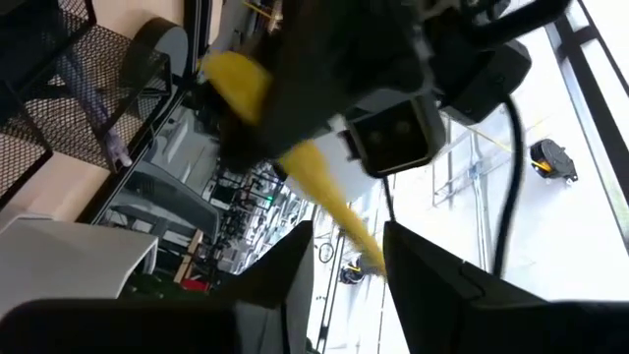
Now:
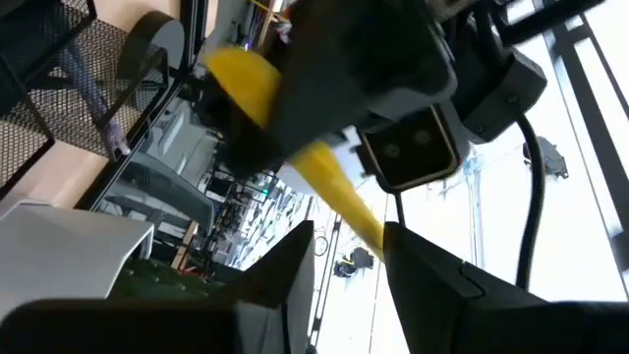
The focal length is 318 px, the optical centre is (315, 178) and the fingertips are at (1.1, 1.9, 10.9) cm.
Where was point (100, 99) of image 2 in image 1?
[100, 108]
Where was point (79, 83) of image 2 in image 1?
[77, 91]
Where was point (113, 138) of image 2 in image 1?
[113, 148]
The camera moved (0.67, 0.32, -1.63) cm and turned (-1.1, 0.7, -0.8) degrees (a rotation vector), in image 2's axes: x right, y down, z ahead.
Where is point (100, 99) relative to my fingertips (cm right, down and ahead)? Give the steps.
Same point in image 1: (100, 108)
Lens distortion: small
Corrected for the turn = (100, 108) rotated by (1.1, -0.7, 0.8) degrees = (94, 98)
Shift in x = 94 − 100 = -6 px, too small to triangulate
Estimated depth ≈ 25.0 cm
Right of the camera ≈ -17.1 cm
Down from the camera ≈ -6.3 cm
Offset = (right, down, depth) − fingertips = (-17.1, -6.3, 25.0) − (1.1, 1.9, 10.9) = (-18.2, -8.2, 14.1) cm
Between the fingers? no
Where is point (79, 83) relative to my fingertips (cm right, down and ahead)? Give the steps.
Same point in image 1: (77, 91)
Lens distortion: small
Corrected for the turn = (77, 91) rotated by (1.1, -0.7, 0.8) degrees = (71, 80)
Shift in x = 71 − 79 = -8 px, too small to triangulate
Estimated depth ≈ 25.1 cm
Right of the camera ≈ -19.0 cm
Down from the camera ≈ -7.6 cm
Offset = (right, down, depth) − fingertips = (-19.0, -7.6, 25.1) − (1.1, 1.9, 10.9) = (-20.1, -9.5, 14.2) cm
Between the fingers? no
